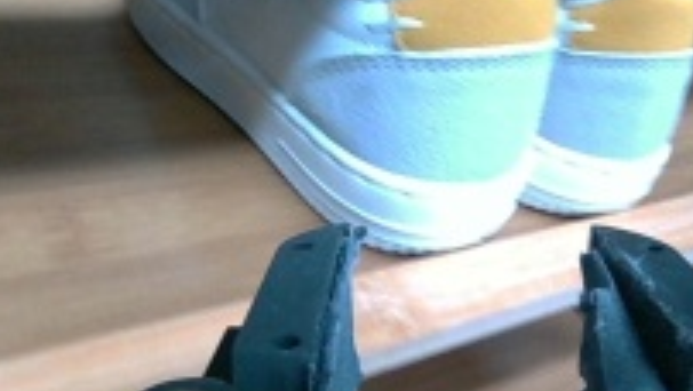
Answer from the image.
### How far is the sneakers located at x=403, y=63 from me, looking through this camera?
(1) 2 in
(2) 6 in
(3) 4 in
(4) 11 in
2

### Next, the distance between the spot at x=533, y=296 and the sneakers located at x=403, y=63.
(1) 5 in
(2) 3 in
2

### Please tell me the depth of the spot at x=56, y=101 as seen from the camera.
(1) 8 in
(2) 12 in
1

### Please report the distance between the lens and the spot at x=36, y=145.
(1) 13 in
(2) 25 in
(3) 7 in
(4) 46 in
3

